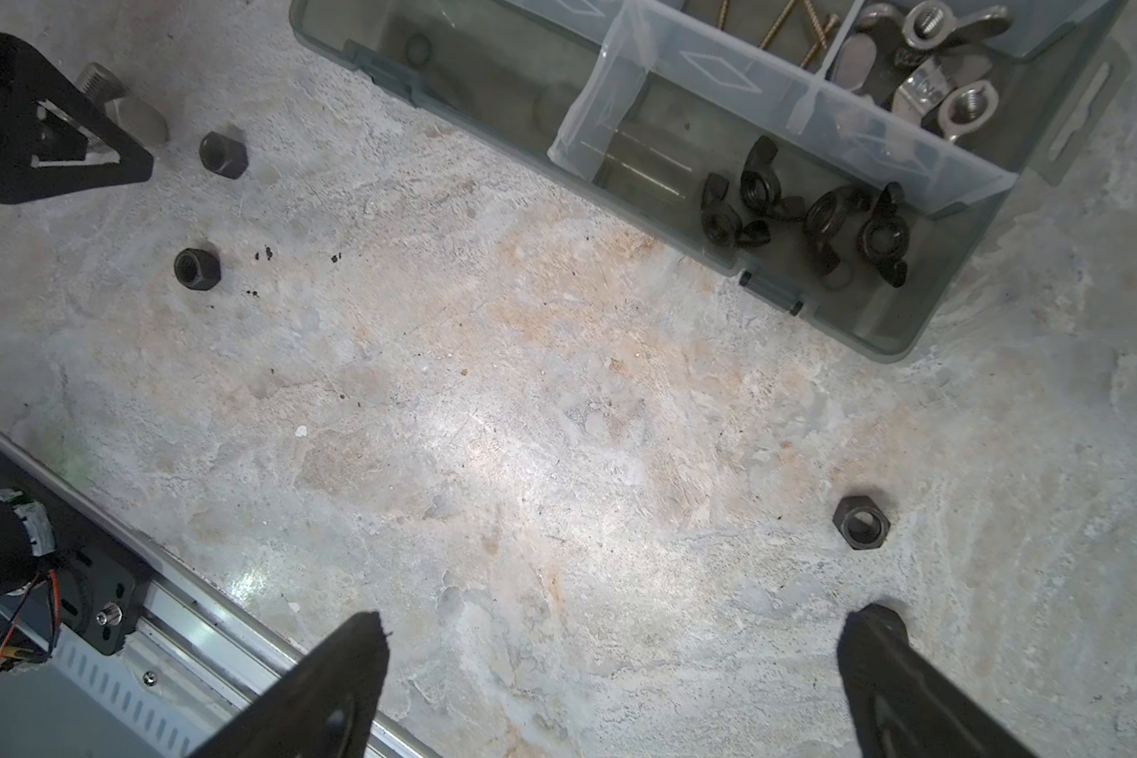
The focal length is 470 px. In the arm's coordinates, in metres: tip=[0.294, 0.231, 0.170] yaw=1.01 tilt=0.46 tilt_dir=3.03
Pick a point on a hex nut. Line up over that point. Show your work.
Hex nut: at (862, 521)
Spot straight below the gripper: (667, 458)
Gap right in the picture ≈ 0.096 m
Gap up in the picture ≈ -0.025 m
Picture right, in the arm's axes = (cos(yaw), sin(yaw)) = (cos(1.01), sin(1.01)) = (0.532, 0.847)
Picture up, in the arm's axes = (-sin(yaw), cos(yaw)) = (-0.847, 0.532)
Move = gap right × picture right + gap up × picture up = 0.096 × (0.532, 0.847) + (-0.025) × (-0.847, 0.532) = (0.072, 0.068) m
New position = tip + move = (0.294, 0.231) + (0.072, 0.068) = (0.366, 0.299) m
Distance to move = √(0.072² + 0.068²) = 0.099 m
Already lined up (within 0.02 m)? 0.099 ≥ 0.02, so no
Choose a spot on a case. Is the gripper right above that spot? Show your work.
Case: at (369, 21)
Spot straight below the gripper: (667, 458)
Gap right in the picture ≈ -0.152 m
Gap up in the picture ≈ 0.214 m
Picture right, in the arm's axes = (cos(yaw), sin(yaw)) = (cos(1.01), sin(1.01)) = (0.532, 0.847)
Picture up, in the arm's axes = (-sin(yaw), cos(yaw)) = (-0.847, 0.532)
Move = gap right × picture right + gap up × picture up = -0.152 × (0.532, 0.847) + 0.214 × (-0.847, 0.532) = (-0.262, -0.015) m
New position = tip + move = (0.294, 0.231) + (-0.262, -0.015) = (0.032, 0.216) m
Distance to move = √((-0.262)² + (-0.015)²) = 0.262 m
Lined up (within 0.02 m)? 0.262 ≥ 0.02, so no
